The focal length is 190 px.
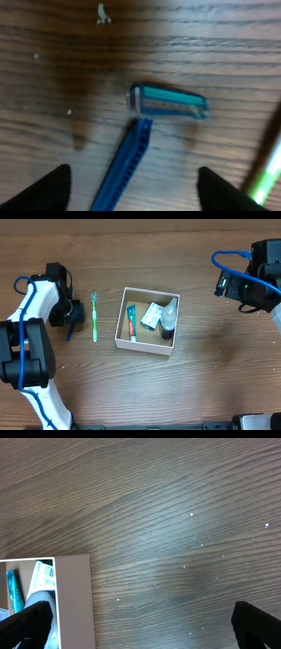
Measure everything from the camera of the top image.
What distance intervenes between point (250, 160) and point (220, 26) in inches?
3.16

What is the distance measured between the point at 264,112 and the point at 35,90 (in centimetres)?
11.5

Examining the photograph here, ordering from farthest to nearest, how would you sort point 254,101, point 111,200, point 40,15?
point 111,200 → point 254,101 → point 40,15

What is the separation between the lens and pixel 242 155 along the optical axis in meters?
0.11

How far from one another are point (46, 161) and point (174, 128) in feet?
0.25

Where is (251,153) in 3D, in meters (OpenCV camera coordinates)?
(0.064, 0.028, 0.111)

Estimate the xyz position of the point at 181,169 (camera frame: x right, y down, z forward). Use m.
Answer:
(0.024, 0.039, 0.114)

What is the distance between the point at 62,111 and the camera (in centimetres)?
9.5

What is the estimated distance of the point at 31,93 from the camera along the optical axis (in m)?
0.09

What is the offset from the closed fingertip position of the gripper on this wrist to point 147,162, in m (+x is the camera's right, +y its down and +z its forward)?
(0.007, -0.001, 0.016)

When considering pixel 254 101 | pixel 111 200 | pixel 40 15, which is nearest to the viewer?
pixel 40 15

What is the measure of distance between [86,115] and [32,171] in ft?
0.18

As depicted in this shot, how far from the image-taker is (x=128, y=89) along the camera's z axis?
9.1 cm

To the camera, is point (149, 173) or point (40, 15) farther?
point (149, 173)

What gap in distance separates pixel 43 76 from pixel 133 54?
1.68 inches

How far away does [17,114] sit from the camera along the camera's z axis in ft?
0.31

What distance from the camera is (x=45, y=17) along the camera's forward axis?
0.248 ft

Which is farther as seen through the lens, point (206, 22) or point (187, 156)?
point (187, 156)

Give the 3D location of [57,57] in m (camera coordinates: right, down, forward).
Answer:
(-0.037, -0.021, 0.083)

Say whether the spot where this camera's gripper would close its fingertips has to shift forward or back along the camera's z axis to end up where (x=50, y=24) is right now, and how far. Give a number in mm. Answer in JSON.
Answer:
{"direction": "back", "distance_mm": 18}

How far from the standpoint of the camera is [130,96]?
0.09 metres

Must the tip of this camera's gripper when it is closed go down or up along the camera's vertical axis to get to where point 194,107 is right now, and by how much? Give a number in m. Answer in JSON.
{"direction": "up", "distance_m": 0.033}

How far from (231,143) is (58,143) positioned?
96mm

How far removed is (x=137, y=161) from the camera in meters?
0.10

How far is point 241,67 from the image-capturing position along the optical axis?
0.09 meters

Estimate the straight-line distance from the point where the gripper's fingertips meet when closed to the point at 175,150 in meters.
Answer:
0.03
